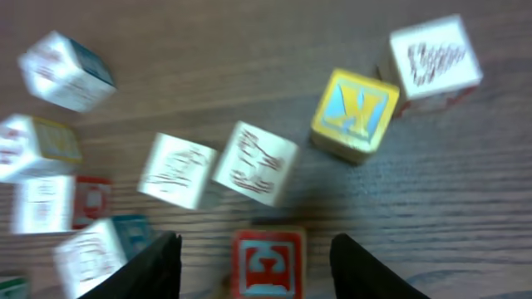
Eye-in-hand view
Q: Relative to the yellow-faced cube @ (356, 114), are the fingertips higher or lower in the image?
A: The fingertips are lower in the image.
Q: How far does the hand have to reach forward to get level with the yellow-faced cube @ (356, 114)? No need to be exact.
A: Approximately 4 centimetres.
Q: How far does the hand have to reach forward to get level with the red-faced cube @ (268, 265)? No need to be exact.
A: Approximately 1 centimetre.
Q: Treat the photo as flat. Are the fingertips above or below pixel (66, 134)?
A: The fingertips appear below pixel (66, 134) in the photo.
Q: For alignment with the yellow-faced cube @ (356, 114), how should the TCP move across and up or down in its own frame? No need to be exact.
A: Shift 4 centimetres right and 4 centimetres up.
